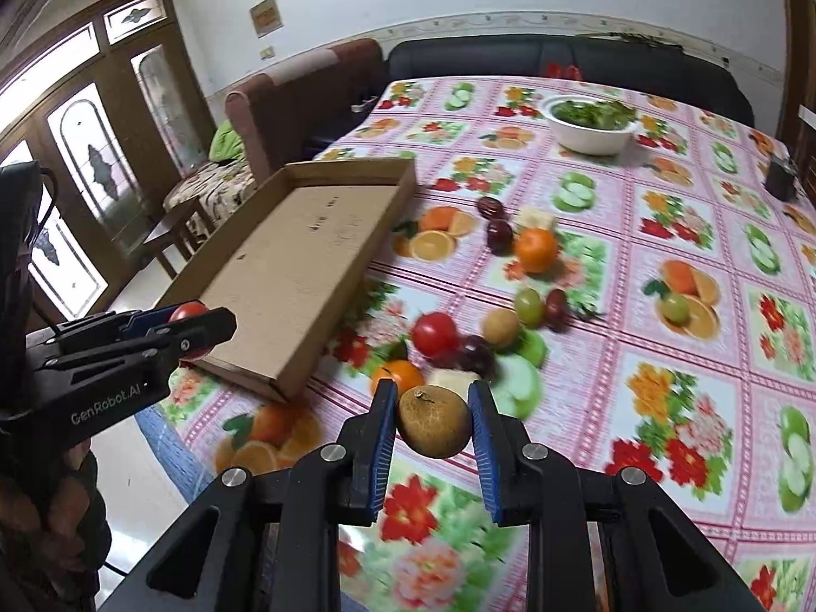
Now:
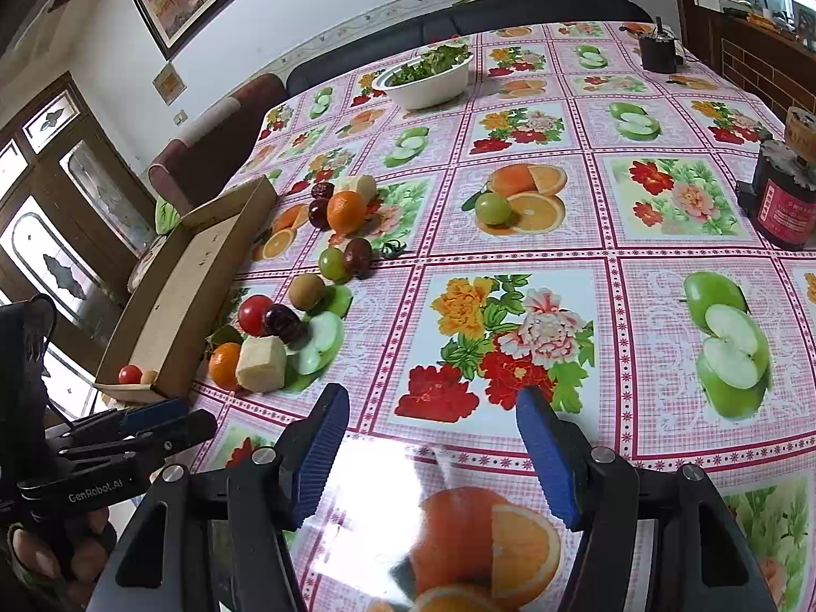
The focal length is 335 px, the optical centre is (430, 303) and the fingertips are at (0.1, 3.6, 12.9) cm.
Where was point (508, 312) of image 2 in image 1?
[683, 406]
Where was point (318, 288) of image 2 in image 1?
[515, 329]
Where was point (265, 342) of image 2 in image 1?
[467, 378]
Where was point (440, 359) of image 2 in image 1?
[636, 436]
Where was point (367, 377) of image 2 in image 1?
[572, 439]
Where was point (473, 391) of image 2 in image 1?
[660, 468]
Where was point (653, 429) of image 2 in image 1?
[752, 512]
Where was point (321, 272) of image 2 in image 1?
[516, 309]
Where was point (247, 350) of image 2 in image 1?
[445, 383]
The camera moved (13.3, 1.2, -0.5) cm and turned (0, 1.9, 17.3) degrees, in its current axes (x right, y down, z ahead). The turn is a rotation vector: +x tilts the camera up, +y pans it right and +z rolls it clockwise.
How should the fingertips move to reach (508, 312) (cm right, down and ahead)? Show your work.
Same point in image 1: (683, 406)
Lens distortion: too large to triangulate
Depth ≈ 17.7 cm
Right of the camera = (x - centre x) × depth / focal length = (508 - 430) × 17.7 / 335 = 4.1 cm
Down from the camera = (y - centre y) × depth / focal length = (312 - 303) × 17.7 / 335 = 0.5 cm
Offset = (right, down, depth) - fingertips = (4.1, 0.5, 17.7) - (0.1, 3.6, 12.9) = (4.0, -3.1, 4.8) cm
Between the fingers? no
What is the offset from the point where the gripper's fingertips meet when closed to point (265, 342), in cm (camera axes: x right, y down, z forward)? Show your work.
Same point in image 1: (467, 378)
Lens distortion: too large to triangulate
Depth ≈ 19.5 cm
Right of the camera ≈ -10.6 cm
Down from the camera ≈ 2.5 cm
Offset = (right, down, depth) - fingertips = (-10.6, 2.5, 19.5) - (0.1, 3.6, 12.9) = (-10.7, -1.1, 6.6) cm
Between the fingers? no
